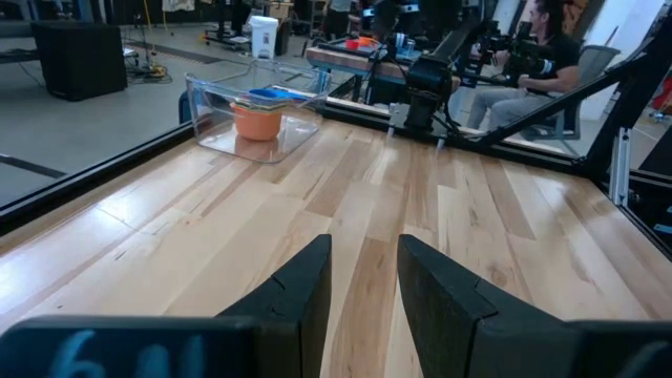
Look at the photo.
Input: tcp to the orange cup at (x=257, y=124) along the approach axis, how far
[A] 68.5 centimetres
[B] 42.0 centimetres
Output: [B]
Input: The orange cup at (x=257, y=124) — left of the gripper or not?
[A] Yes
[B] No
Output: [A]
